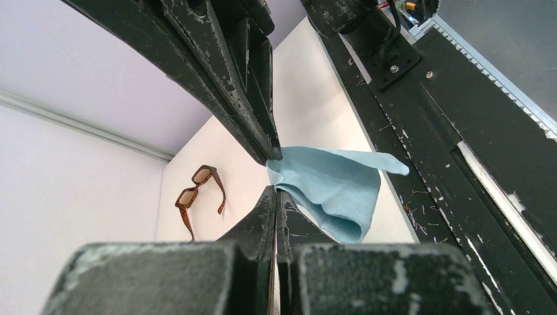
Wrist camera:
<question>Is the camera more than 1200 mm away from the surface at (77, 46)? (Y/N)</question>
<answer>N</answer>
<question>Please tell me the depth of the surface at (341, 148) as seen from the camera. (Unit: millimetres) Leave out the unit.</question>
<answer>452</answer>
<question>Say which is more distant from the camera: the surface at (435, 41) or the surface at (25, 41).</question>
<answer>surface at (25, 41)</answer>
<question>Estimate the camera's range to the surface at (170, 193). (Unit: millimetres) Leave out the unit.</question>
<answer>874</answer>
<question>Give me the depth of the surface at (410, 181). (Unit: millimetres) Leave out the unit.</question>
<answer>348</answer>
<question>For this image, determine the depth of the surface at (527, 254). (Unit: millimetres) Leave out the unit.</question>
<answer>246</answer>
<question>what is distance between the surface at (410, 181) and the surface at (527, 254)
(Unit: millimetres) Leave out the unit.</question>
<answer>130</answer>
